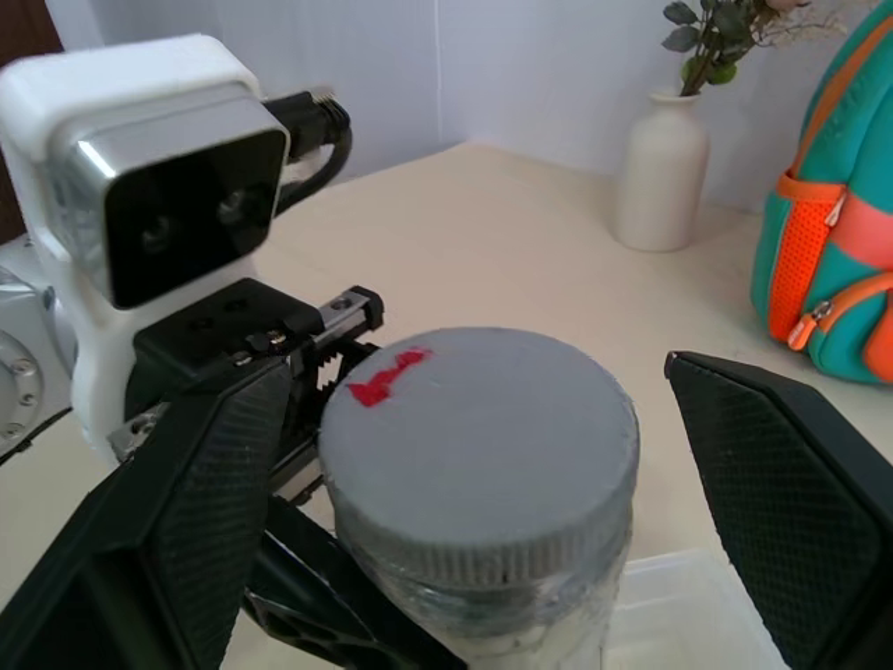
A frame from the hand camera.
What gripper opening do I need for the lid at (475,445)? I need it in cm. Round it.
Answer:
4 cm
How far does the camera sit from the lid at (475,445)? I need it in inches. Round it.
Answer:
3 in
